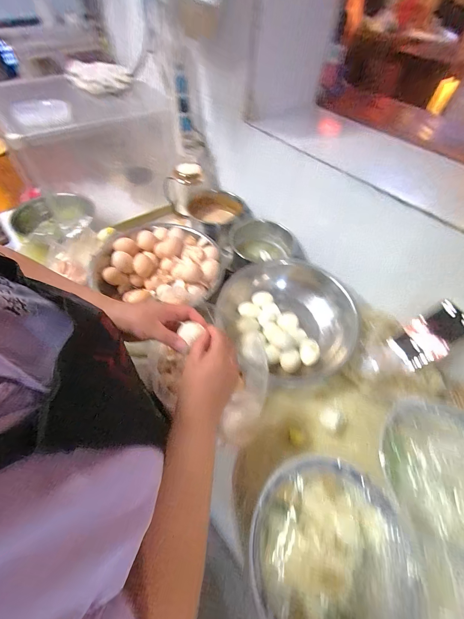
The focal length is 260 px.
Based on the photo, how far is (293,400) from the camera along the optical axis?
497 millimetres

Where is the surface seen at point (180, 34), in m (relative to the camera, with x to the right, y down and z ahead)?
(-0.130, -0.694, 0.654)

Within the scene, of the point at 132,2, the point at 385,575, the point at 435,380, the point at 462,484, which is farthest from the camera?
the point at 132,2

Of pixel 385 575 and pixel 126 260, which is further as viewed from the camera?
pixel 126 260

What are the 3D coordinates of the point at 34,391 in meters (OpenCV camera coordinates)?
(-0.147, 0.061, 0.192)

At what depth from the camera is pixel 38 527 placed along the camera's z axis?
146mm

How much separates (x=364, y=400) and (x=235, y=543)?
323 mm

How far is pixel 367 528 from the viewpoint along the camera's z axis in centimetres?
34.8

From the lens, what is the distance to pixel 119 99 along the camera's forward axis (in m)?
0.841

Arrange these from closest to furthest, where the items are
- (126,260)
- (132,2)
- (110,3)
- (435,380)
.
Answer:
1. (435,380)
2. (126,260)
3. (132,2)
4. (110,3)

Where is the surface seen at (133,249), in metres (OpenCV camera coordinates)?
(-0.246, -0.151, 0.649)

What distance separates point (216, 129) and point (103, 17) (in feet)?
1.872

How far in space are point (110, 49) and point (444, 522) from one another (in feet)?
4.982

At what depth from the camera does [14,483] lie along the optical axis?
0.150m

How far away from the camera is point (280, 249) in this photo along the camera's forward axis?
0.759 metres

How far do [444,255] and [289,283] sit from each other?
30.7cm

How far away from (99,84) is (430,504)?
1306mm

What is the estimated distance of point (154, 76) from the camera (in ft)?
2.625

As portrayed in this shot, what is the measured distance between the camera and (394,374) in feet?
1.656

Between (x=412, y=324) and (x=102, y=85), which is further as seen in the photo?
(x=102, y=85)

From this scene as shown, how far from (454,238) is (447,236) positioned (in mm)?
11

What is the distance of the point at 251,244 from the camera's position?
734mm
